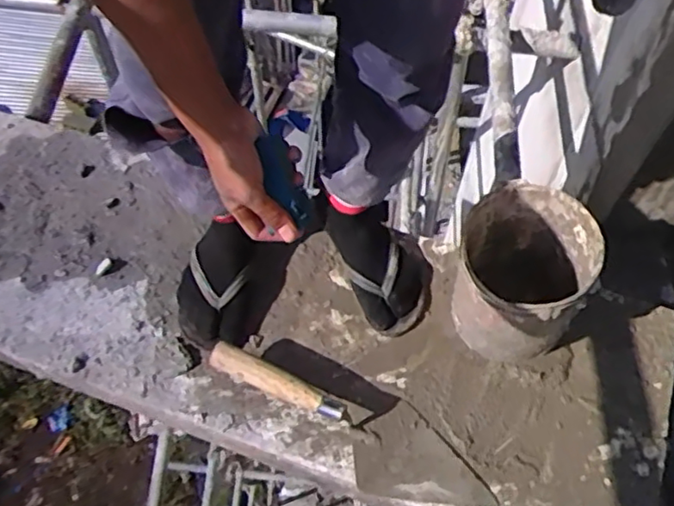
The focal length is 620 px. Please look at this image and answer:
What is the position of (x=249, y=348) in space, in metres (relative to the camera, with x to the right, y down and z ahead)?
(-0.126, 0.137, 0.899)

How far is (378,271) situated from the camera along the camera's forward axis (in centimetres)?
92.6

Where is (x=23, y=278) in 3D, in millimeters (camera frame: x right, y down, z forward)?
(-491, 40, 980)

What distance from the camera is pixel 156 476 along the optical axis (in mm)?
2223

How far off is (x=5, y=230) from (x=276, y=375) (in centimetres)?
55.3

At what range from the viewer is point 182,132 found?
0.70m

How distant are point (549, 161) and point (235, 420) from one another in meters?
1.07

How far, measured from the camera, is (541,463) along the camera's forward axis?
825mm

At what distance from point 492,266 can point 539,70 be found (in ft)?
3.28

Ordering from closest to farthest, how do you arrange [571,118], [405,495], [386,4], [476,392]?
[386,4], [405,495], [476,392], [571,118]

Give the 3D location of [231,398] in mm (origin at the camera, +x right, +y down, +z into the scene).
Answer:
(-149, 205, 881)

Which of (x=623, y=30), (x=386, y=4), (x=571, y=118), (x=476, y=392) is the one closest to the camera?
(x=386, y=4)

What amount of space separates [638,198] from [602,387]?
414 millimetres

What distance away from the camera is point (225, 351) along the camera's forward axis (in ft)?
2.73

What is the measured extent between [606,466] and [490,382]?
7.08 inches

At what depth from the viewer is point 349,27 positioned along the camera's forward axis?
60.0 cm

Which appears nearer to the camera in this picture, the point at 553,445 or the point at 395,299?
the point at 553,445

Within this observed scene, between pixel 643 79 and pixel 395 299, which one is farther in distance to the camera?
pixel 643 79

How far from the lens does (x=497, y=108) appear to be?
1229 mm

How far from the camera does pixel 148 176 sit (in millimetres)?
1082

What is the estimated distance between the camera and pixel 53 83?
4.351ft

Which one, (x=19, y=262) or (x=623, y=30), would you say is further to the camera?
(x=623, y=30)

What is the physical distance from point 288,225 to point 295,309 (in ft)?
1.25
